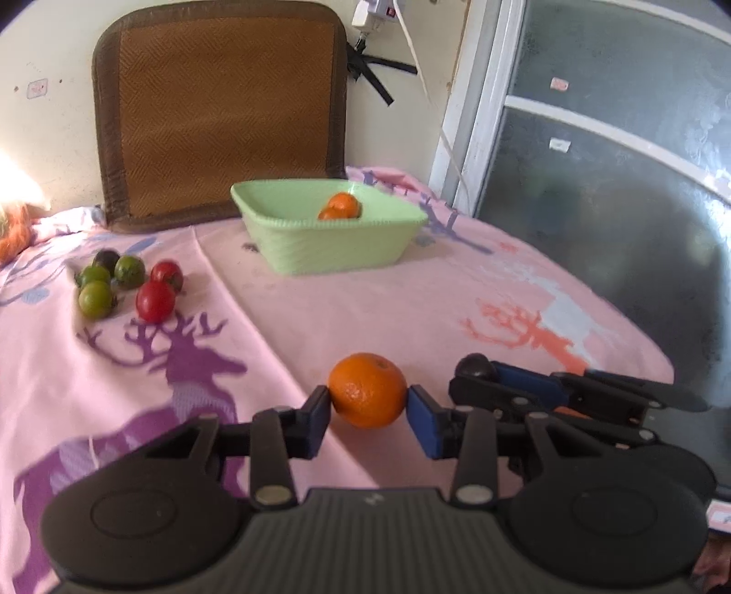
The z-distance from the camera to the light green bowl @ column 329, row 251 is 0.282 metres.
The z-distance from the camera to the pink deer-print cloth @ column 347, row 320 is 0.248 metres.
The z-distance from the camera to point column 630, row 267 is 0.445 metres.
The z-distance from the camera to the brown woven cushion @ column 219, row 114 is 0.381 metres.
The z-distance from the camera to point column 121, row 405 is 0.138 metres.
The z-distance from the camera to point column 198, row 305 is 0.227 metres.
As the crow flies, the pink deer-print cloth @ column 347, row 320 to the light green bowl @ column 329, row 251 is 0.069 metres.
